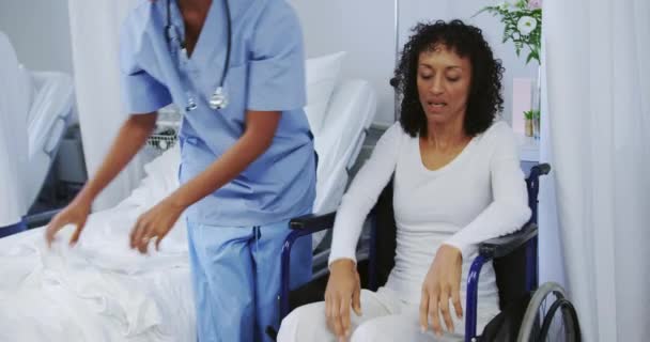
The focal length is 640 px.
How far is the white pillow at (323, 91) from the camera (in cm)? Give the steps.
Endpoints: (332, 53), (313, 135)
Actual size ~ 29.9 cm
Size in pixels = sqrt((332 - 313)**2 + (135 - 53)**2) = 84 px
Depth = focal length * actual size / size in pixels = 640 * 29.9 / 84 = 227.8 cm
